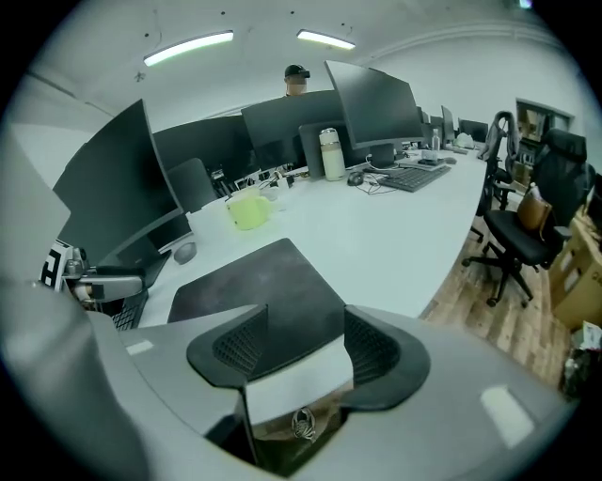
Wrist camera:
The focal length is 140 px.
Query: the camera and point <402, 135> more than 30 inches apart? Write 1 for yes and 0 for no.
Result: 0
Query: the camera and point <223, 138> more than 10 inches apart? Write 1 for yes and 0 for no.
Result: 1
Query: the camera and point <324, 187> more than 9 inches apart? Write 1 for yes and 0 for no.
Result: 1
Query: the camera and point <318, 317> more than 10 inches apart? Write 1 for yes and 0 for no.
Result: 0
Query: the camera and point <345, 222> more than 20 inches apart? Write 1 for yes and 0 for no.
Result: 0
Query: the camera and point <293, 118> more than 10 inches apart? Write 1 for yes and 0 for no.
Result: 1
